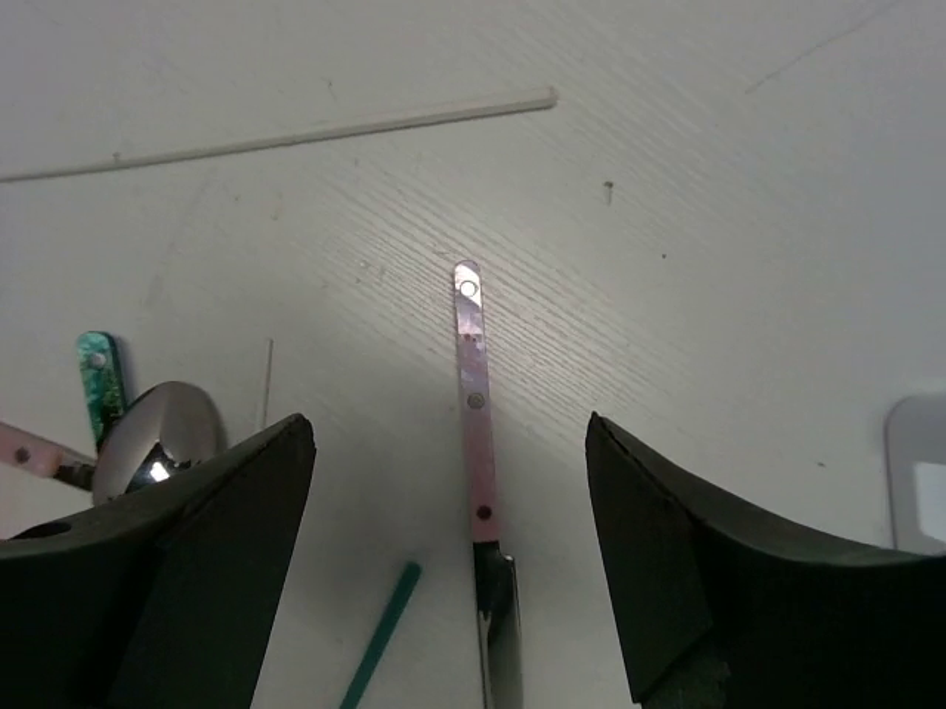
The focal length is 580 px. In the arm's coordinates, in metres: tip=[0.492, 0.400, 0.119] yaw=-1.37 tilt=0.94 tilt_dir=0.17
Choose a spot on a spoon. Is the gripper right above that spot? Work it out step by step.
Spoon: pixel (164, 445)
Going straight down, the gripper lands at: (449, 413)
Gap right in the picture ≈ -0.108 m
Gap up in the picture ≈ -0.012 m
Picture right, in the arm's axes = (cos(yaw), sin(yaw)) = (cos(-1.37), sin(-1.37)) = (0.199, -0.980)
Picture up, in the arm's axes = (-sin(yaw), cos(yaw)) = (0.980, 0.199)
Move = gap right × picture right + gap up × picture up = -0.108 × (0.199, -0.980) + (-0.012) × (0.980, 0.199) = (-0.033, 0.103) m
Target = tip + move = (0.492, 0.400) + (-0.033, 0.103) = (0.459, 0.503) m
Length of the move = √((-0.033)² + 0.103²) = 0.108 m
Lined up (within 0.02 m)? 0.108 ≥ 0.02, so no
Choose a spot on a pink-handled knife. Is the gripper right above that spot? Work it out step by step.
Pink-handled knife: pixel (476, 429)
Going straight down, the gripper lands at: (449, 413)
Gap right in the picture ≈ 0.012 m
Gap up in the picture ≈ -0.006 m
Picture right, in the arm's axes = (cos(yaw), sin(yaw)) = (cos(-1.37), sin(-1.37)) = (0.199, -0.980)
Picture up, in the arm's axes = (-sin(yaw), cos(yaw)) = (0.980, 0.199)
Move = gap right × picture right + gap up × picture up = 0.012 × (0.199, -0.980) + (-0.006) × (0.980, 0.199) = (-0.003, -0.013) m
Target = tip + move = (0.492, 0.400) + (-0.003, -0.013) = (0.489, 0.387) m
Length of the move = √((-0.003)² + (-0.013)²) = 0.013 m
Lined up (within 0.02 m)? 0.013 < 0.02, so yes
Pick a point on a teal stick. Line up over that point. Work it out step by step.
Teal stick: pixel (379, 637)
Going straight down, the gripper lands at: (449, 413)
Gap right in the picture ≈ -0.028 m
Gap up in the picture ≈ -0.093 m
Picture right, in the arm's axes = (cos(yaw), sin(yaw)) = (cos(-1.37), sin(-1.37)) = (0.199, -0.980)
Picture up, in the arm's axes = (-sin(yaw), cos(yaw)) = (0.980, 0.199)
Move = gap right × picture right + gap up × picture up = -0.028 × (0.199, -0.980) + (-0.093) × (0.980, 0.199) = (-0.097, 0.009) m
Target = tip + move = (0.492, 0.400) + (-0.097, 0.009) = (0.395, 0.409) m
Length of the move = √((-0.097)² + 0.009²) = 0.097 m
Lined up before moving (within 0.02 m)? 0.097 ≥ 0.02, so no
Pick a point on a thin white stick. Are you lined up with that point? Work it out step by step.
Thin white stick: pixel (283, 141)
Going straight down, the gripper lands at: (449, 413)
Gap right in the picture ≈ -0.068 m
Gap up in the picture ≈ 0.110 m
Picture right, in the arm's axes = (cos(yaw), sin(yaw)) = (cos(-1.37), sin(-1.37)) = (0.199, -0.980)
Picture up, in the arm's axes = (-sin(yaw), cos(yaw)) = (0.980, 0.199)
Move = gap right × picture right + gap up × picture up = -0.068 × (0.199, -0.980) + 0.110 × (0.980, 0.199) = (0.094, 0.089) m
Target = tip + move = (0.492, 0.400) + (0.094, 0.089) = (0.586, 0.489) m
Length of the move = √(0.094² + 0.089²) = 0.129 m
Lined up (within 0.02 m)? 0.129 ≥ 0.02, so no
